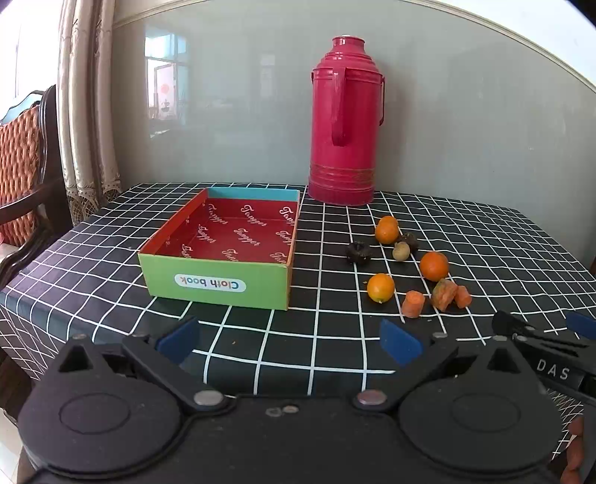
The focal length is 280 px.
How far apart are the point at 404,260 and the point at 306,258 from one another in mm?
137

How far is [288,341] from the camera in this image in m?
0.248

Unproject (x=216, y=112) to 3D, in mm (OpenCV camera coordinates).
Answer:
(-193, -358, 628)

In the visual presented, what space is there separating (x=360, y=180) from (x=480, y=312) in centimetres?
35.4

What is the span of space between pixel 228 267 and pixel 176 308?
0.266 feet

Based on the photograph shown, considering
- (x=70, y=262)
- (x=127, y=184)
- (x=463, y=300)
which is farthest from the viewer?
(x=127, y=184)

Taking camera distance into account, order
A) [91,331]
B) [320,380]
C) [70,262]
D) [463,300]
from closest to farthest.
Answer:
[320,380] → [91,331] → [463,300] → [70,262]

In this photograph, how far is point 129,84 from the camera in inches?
23.33

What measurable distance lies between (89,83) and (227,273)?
713 millimetres

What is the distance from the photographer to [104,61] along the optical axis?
482 mm

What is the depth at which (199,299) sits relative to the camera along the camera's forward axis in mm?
284

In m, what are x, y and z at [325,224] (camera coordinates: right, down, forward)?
(0.057, -0.048, 0.474)

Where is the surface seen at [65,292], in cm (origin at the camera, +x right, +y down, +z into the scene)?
(-30.5, 5.4, 27.8)

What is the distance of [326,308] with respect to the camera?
0.289m

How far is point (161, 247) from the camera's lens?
31.5cm

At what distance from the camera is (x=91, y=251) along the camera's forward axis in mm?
370

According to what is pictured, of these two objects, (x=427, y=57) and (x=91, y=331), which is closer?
(x=91, y=331)

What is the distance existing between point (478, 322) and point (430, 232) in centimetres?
23.8

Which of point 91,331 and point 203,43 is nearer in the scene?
point 91,331

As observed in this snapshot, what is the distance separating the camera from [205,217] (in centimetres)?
46.4

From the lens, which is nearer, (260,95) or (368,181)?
(368,181)

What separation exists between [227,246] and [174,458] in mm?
365

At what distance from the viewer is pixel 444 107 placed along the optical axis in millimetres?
552
